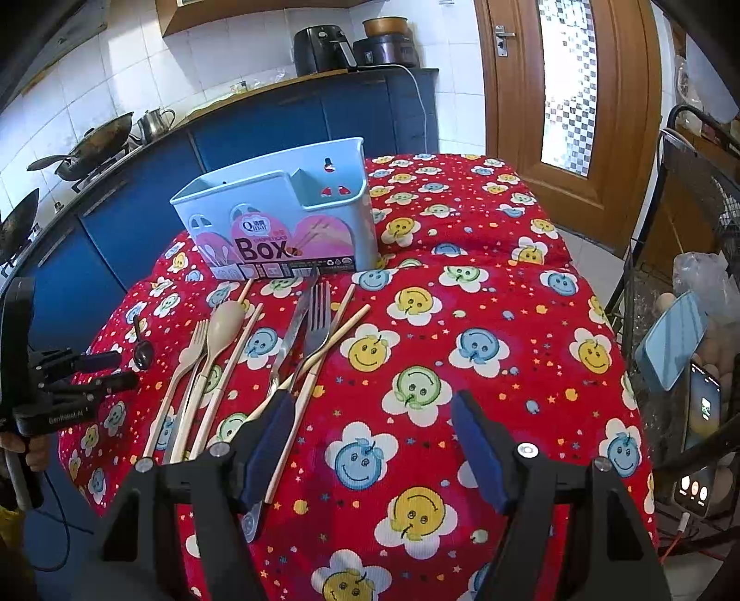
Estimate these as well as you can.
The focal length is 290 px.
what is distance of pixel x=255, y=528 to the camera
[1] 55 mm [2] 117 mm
[2] 117 mm
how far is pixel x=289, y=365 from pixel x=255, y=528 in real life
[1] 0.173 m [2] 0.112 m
[2] 0.112 m
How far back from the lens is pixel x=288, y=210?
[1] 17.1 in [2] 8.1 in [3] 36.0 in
[2] 8.1 in
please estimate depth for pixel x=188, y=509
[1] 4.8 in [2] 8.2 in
[1] 4.8 in
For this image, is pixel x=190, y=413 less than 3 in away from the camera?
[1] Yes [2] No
[2] No
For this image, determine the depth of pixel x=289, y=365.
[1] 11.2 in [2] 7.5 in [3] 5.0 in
[2] 7.5 in
